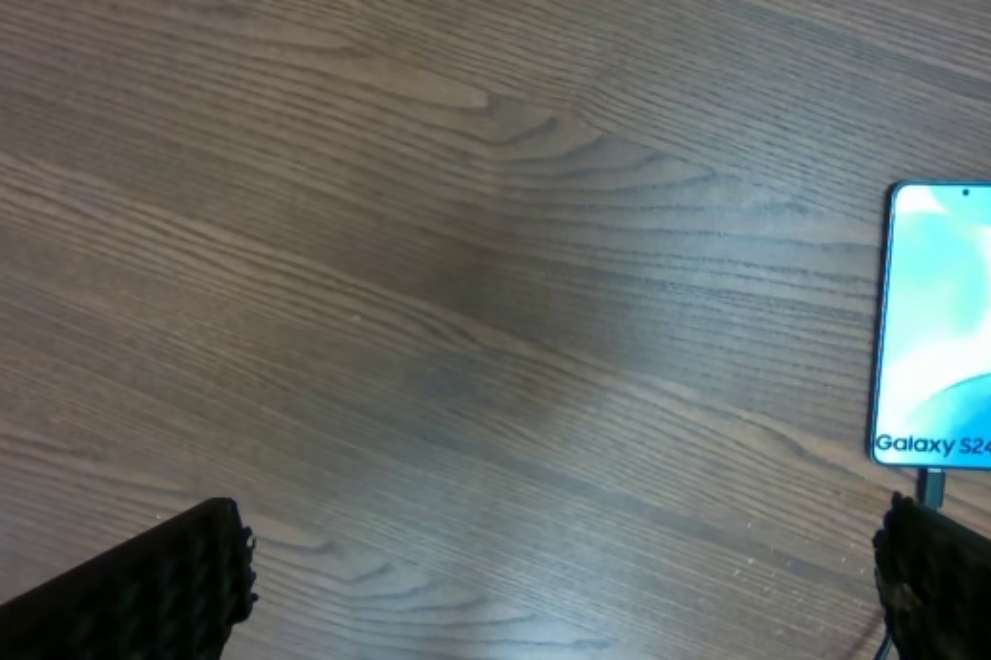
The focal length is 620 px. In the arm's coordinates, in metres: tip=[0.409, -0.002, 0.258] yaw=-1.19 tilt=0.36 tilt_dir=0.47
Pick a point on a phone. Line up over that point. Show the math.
Phone: at (959, 230)
Spot straight below the gripper: (561, 332)
Gap right in the picture ≈ 0.212 m
Gap up in the picture ≈ 0.059 m
Picture right, in the arm's axes = (cos(yaw), sin(yaw)) = (cos(-1.19), sin(-1.19)) = (0.372, -0.928)
Picture up, in the arm's axes = (-sin(yaw), cos(yaw)) = (0.928, 0.372)
Move = gap right × picture right + gap up × picture up = 0.212 × (0.372, -0.928) + 0.059 × (0.928, 0.372) = (0.134, -0.175) m
New position = tip + move = (0.409, -0.002) + (0.134, -0.175) = (0.543, -0.177) m
Distance to move = √(0.134² + (-0.175)²) = 0.220 m
Lined up before the move (within 0.02 m)? 0.220 ≥ 0.02, so no
